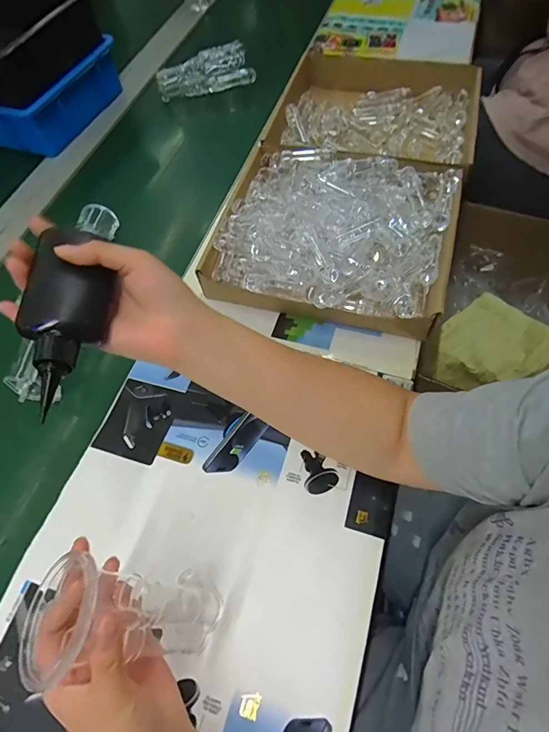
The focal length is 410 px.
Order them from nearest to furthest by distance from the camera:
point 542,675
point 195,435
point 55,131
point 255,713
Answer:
1. point 542,675
2. point 255,713
3. point 195,435
4. point 55,131

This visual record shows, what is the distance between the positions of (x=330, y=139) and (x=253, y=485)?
584 mm

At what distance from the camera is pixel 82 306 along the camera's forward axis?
0.922 ft

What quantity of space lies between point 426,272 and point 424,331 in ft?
0.255

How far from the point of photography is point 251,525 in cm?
41.1

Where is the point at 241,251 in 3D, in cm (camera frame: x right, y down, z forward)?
(-4.2, -14.7, 52.1)

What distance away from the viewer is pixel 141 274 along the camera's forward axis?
0.975 feet

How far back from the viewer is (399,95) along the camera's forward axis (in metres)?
0.743

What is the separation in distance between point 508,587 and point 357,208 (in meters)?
0.415

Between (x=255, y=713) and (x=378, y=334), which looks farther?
(x=378, y=334)

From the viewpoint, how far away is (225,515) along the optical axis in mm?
418

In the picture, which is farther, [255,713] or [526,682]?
[255,713]

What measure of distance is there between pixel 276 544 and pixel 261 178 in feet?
1.686

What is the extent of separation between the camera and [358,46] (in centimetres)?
89.0

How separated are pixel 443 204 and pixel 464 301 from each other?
1.026 ft

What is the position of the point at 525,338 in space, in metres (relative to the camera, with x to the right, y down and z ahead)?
(0.391, -0.043, 0.632)

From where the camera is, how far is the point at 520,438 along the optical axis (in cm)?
26.9

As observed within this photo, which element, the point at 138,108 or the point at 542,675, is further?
the point at 138,108

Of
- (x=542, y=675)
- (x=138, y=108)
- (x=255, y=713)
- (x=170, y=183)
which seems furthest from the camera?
(x=170, y=183)

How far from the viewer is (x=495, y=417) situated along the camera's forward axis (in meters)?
0.287

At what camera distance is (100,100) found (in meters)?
0.821

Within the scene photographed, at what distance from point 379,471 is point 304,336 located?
0.674ft

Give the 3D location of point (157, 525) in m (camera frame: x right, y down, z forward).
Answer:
(-0.119, 0.162, 0.412)
